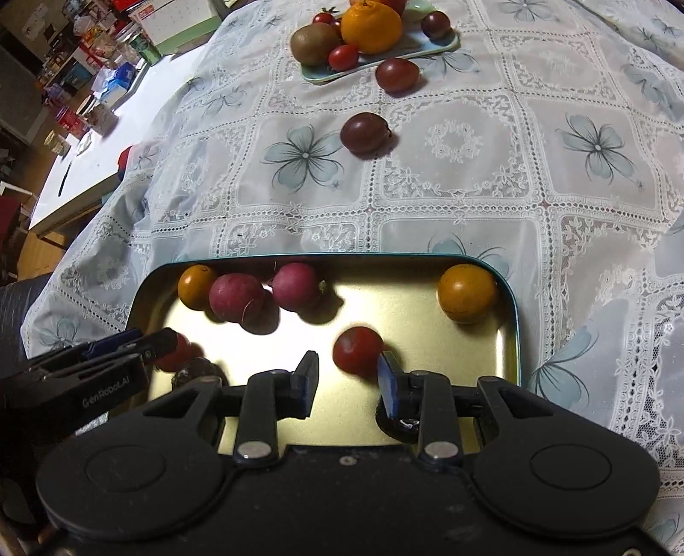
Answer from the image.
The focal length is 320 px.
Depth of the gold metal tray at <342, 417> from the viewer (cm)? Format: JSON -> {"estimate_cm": 20.5}
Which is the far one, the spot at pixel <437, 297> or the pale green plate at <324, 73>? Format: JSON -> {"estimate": "pale green plate at <324, 73>"}
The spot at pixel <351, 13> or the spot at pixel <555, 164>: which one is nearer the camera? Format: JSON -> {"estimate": "spot at pixel <555, 164>"}
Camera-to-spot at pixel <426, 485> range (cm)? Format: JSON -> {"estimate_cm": 4.8}
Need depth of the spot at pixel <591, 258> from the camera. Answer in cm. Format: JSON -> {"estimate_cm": 18.2}
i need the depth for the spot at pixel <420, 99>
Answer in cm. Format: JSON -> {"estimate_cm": 26.1}
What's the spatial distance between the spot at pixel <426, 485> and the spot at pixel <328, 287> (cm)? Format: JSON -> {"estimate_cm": 19.3}
